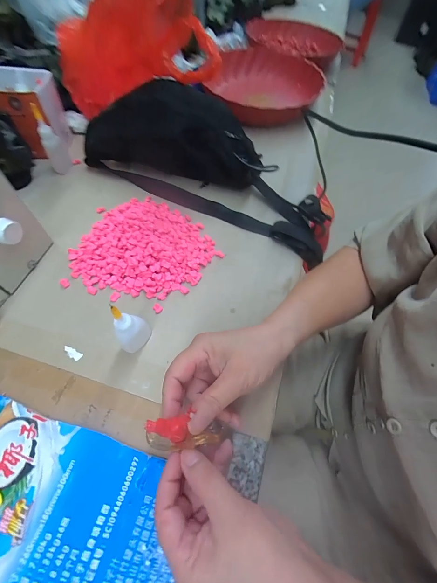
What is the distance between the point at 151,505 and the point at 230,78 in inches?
29.28

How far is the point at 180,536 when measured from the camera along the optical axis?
0.18 m

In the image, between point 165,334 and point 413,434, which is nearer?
point 413,434

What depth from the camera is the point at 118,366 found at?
0.28 metres

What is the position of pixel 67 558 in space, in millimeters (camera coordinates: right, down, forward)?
(-117, 207, 207)

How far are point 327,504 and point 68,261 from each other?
45.2 cm

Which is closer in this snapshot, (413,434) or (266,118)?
(413,434)

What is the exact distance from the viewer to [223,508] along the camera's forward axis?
6.87 inches

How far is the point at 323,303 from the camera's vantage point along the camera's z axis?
29.1cm

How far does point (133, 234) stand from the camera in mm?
331

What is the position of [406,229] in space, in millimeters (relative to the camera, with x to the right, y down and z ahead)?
(194, -64, 275)

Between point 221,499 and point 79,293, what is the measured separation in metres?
0.27

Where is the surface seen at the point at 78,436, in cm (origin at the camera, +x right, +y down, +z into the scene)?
(-13.0, 13.4, 24.7)

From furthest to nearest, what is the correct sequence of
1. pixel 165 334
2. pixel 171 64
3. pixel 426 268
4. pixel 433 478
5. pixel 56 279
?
pixel 171 64 > pixel 56 279 > pixel 165 334 > pixel 426 268 > pixel 433 478

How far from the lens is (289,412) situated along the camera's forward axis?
440 millimetres

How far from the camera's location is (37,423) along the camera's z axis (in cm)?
25.0

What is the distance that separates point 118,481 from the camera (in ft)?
0.76

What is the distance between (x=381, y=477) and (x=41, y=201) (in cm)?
56.3

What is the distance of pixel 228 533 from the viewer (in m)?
0.17

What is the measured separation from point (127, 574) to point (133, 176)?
0.45m

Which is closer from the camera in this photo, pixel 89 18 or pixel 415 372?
pixel 415 372

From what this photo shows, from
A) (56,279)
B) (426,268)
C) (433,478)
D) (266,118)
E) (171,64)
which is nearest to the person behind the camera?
(433,478)

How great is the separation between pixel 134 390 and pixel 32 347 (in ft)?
0.41
